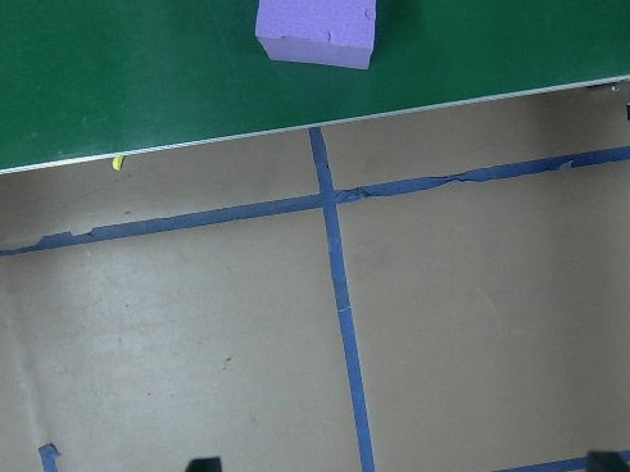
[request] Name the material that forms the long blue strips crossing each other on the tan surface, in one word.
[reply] Tape
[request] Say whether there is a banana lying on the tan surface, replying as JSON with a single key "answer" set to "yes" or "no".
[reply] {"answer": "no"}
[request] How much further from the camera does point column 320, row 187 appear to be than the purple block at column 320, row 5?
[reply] 12.7 centimetres
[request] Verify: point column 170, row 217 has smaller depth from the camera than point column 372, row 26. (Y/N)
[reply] N
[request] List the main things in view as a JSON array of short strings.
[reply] ["purple block", "green board", "blue tape", "tan surface", "small yellow object"]
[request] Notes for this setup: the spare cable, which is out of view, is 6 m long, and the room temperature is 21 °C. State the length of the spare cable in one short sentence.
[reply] The spare cable is 6 m long.
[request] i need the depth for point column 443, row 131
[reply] 43.3 centimetres
